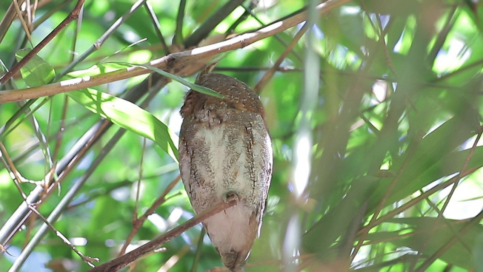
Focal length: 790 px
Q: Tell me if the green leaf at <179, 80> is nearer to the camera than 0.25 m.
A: no
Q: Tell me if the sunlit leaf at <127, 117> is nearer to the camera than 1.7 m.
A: yes
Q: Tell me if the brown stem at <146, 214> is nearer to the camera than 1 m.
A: yes
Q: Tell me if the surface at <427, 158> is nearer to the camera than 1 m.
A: yes
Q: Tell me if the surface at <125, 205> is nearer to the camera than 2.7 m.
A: yes
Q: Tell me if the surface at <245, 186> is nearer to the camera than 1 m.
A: yes
